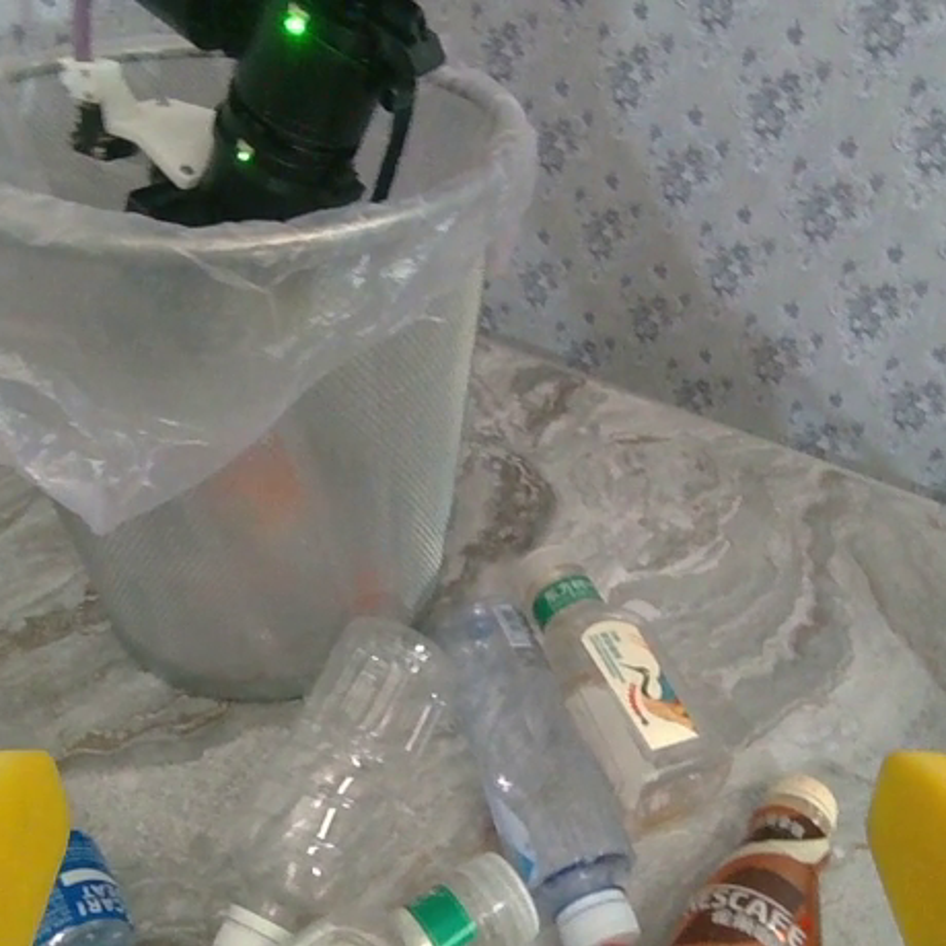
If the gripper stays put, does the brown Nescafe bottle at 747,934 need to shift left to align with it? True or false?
true
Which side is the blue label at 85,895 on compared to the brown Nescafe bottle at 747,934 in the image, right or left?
left
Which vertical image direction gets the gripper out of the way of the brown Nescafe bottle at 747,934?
up
